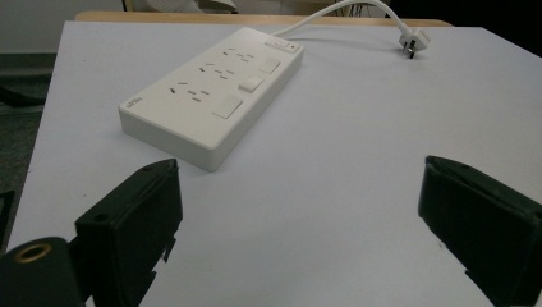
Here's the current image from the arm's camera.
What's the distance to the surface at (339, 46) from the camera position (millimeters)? It's roughly 423 mm from the lens.
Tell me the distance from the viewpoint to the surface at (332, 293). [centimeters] Roughly 16 cm.
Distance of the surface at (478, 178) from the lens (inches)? The camera is 3 in from the surface at (478, 178).
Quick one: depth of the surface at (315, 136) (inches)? 10 in or so.
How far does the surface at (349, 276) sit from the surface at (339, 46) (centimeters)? approx 35 cm
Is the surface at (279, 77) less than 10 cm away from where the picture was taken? No
